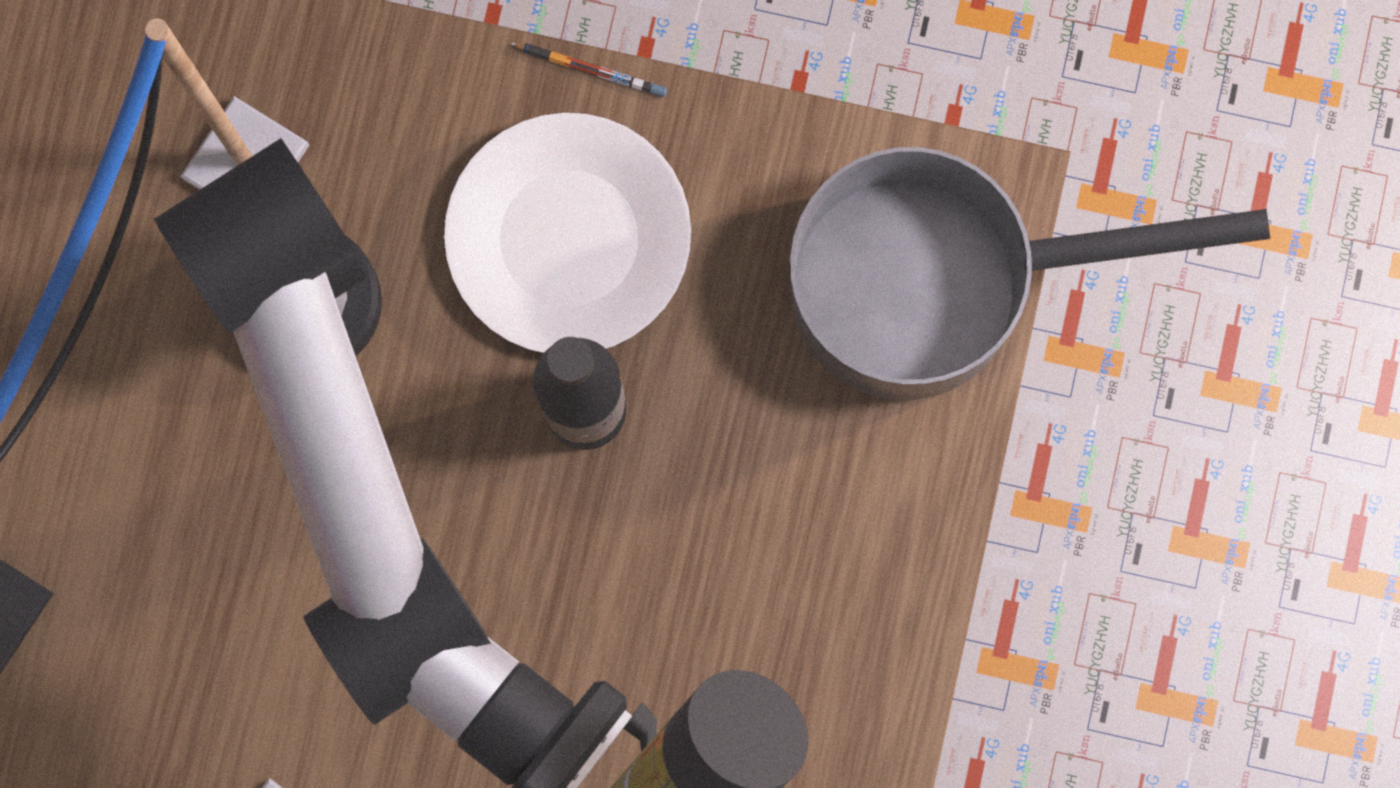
The pencil seen at (591, 69) is how far from the camera? Roughly is fine.
Somewhere near 8 ft.
The plate seen at (567, 232) is how far from the camera? Roughly is fine.
Depth: 8 ft.
Find the distance between the bottle seen at (580, 393) and the camera. Roughly is fine.
Depth: 7 ft.
Estimate the camera's range to the surface at (983, 7). Roughly is fine.
About 11 ft from the camera.
the depth at the pot seen at (940, 268)? Roughly is fine.
That's 8 ft.
